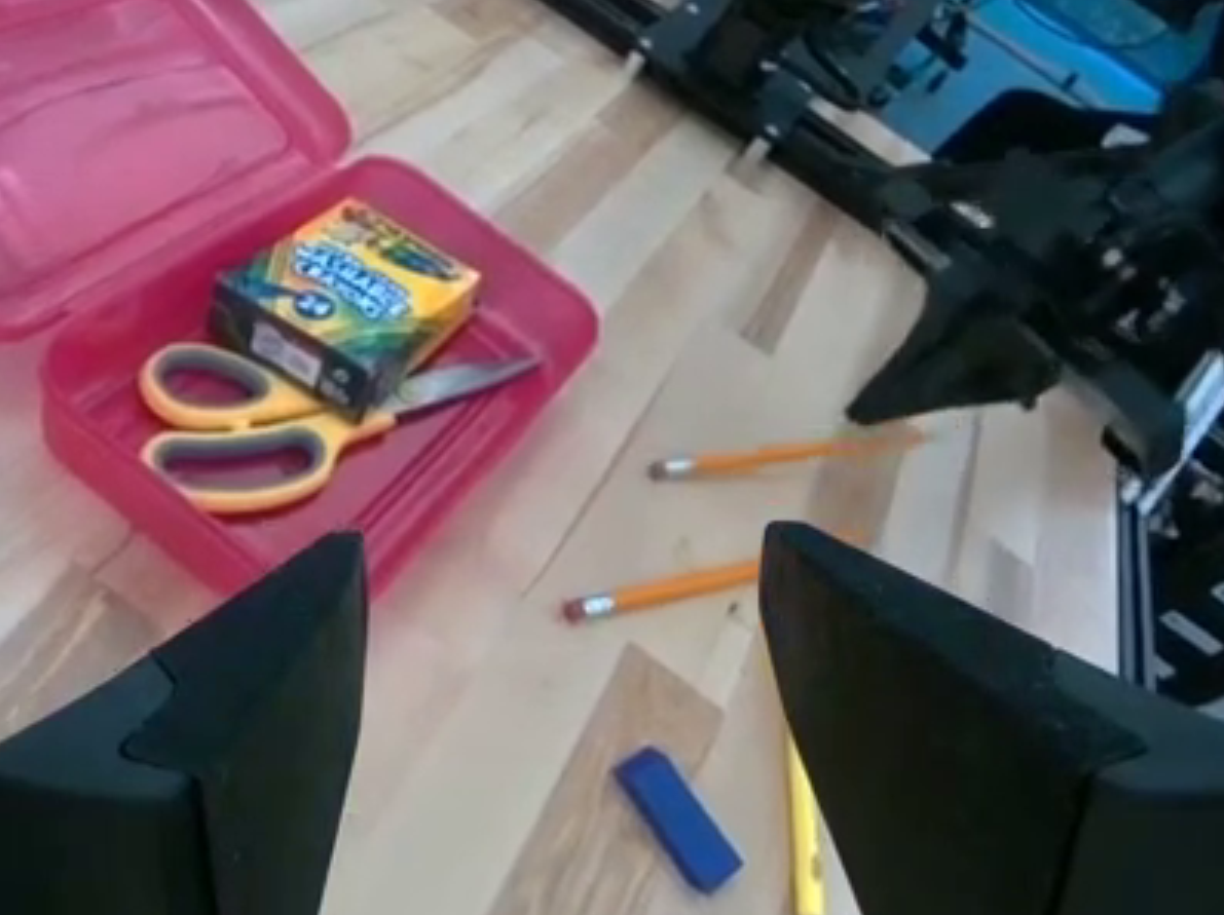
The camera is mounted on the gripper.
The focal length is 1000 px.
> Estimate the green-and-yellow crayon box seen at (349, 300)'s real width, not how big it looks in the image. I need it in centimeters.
7.9 cm
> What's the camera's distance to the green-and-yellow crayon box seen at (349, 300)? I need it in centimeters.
39.3 cm
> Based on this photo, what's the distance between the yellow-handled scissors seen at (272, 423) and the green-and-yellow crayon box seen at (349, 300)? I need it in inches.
2.2 in
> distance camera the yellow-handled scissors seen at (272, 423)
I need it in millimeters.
381 mm
